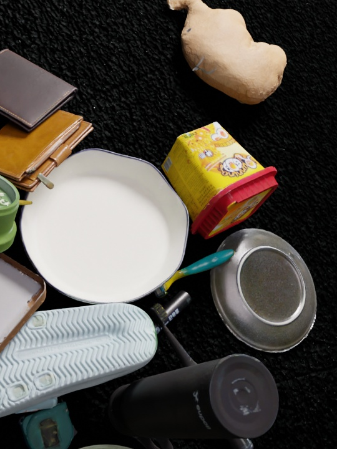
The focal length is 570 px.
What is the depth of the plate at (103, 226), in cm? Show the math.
Opposite edges: (19, 224), (189, 224)
Real size ~ 21.0 cm
Size in pixels = 189 - 19 = 170 px
Distance = focal length * real size / size in pixels = 570 * 21.0 / 170 = 70.4 cm
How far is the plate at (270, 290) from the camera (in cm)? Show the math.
Opposite edges: (265, 230), (265, 352)
Real size ~ 17.1 cm
Size in pixels = 352 - 230 = 122 px
Distance = focal length * real size / size in pixels = 570 * 17.1 / 122 = 79.9 cm
